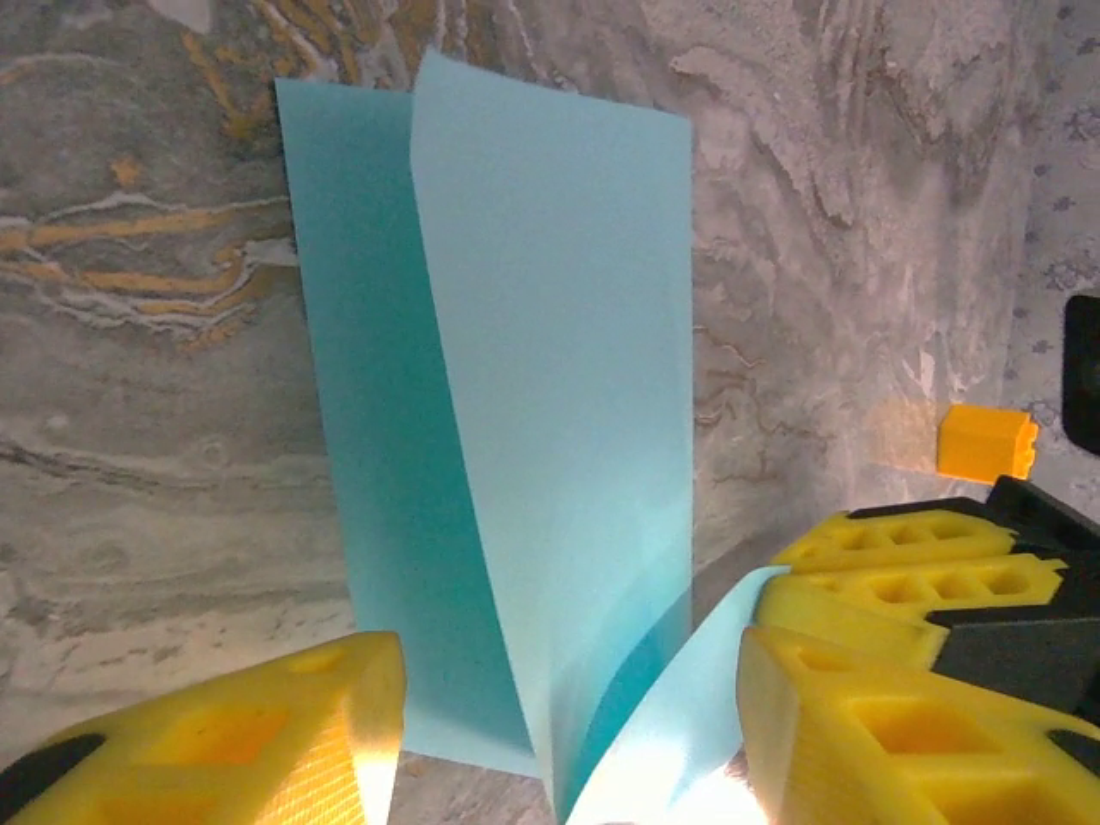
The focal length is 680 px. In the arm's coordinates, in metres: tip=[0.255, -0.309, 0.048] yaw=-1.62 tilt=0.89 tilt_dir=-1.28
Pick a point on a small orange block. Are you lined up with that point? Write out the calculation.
Small orange block: pixel (987, 442)
Where the gripper would land if lowered straight down: (481, 626)
Gap right in the image ≈ 0.358 m
Gap up in the image ≈ -0.032 m, ignoring height (the point only appears above the landing spot because of the viewpoint)
Image right, in the arm's axes = (cos(yaw), sin(yaw)) = (cos(-1.62), sin(-1.62)) = (-0.049, -0.999)
Image up, in the arm's axes = (-sin(yaw), cos(yaw)) = (0.999, -0.049)
Move = gap right × image right + gap up × image up = 0.358 × (-0.049, -0.999) + (-0.032) × (0.999, -0.049) = (-0.050, -0.356) m
Target = tip + move = (0.255, -0.309) + (-0.050, -0.356) = (0.205, -0.665) m
Distance to move = √((-0.050)² + (-0.356)²) = 0.359 m
Lined up (within 0.02 m)? 0.359 ≥ 0.02, so no
